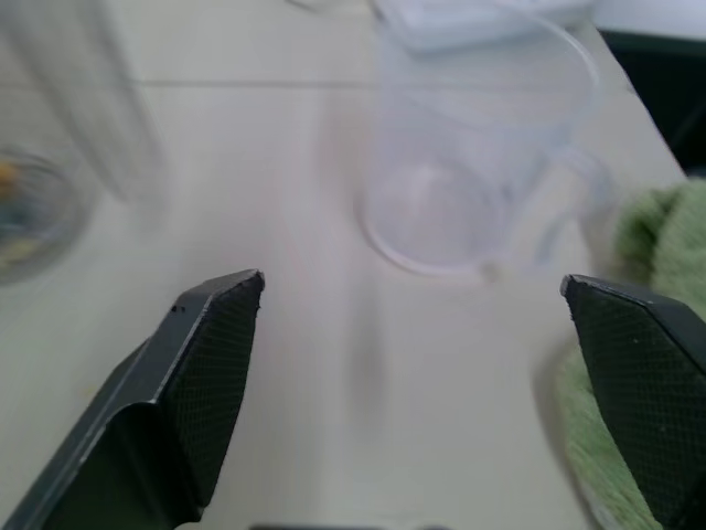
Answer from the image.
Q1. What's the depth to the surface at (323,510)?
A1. about 17.5 cm

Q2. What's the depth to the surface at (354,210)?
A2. about 26.4 cm

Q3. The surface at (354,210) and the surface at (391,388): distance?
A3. about 11.0 cm

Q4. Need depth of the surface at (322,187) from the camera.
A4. about 27.2 cm

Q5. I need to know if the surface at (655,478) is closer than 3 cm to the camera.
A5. no

